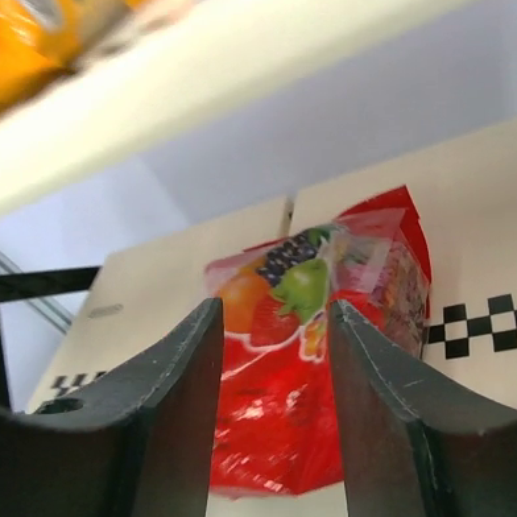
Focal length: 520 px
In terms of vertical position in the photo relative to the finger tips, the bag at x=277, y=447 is further down.
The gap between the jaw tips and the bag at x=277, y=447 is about 0.095 m.
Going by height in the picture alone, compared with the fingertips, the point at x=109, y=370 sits lower.
